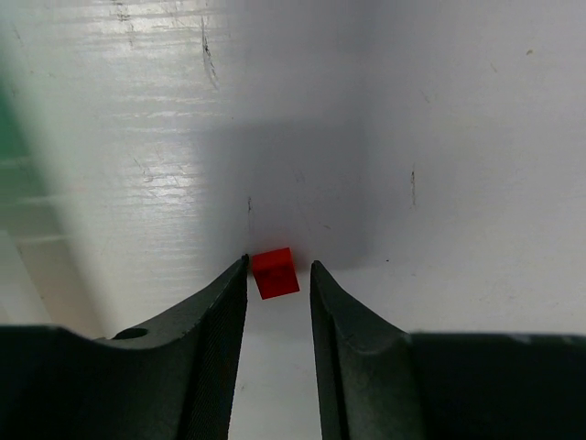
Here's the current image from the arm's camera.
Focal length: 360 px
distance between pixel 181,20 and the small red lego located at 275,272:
94 mm
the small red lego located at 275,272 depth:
146 mm
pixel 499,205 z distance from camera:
147 mm
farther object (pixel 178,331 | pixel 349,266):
pixel 349,266
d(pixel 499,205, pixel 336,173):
71 mm
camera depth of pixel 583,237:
159 mm
